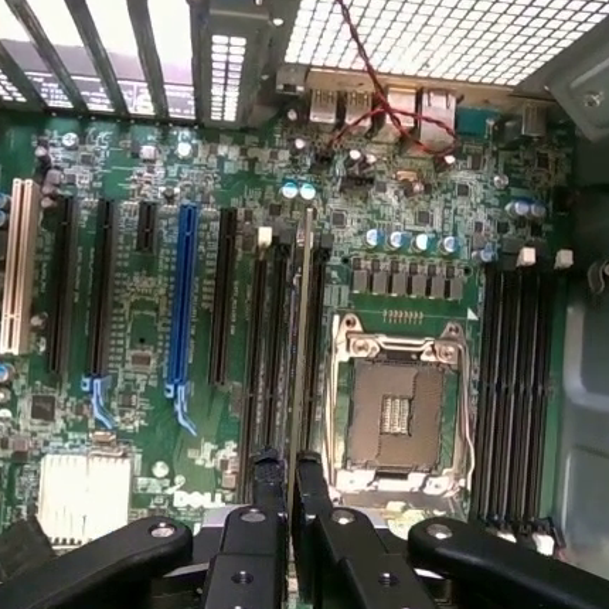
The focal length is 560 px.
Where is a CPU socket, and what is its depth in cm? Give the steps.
Pixel: (398, 408)
Edges: (395, 486), (402, 336)
Size in the image = √((402 − 395)² + (486 − 336)²) = 150 px
Actual size ≈ 7.9 cm
Depth = focal length × actual size ÷ size in the image = 560 × 7.9 ÷ 150 = 29.5 cm
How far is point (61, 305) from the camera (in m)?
0.276
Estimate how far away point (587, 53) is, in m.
0.221
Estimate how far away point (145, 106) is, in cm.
27.0
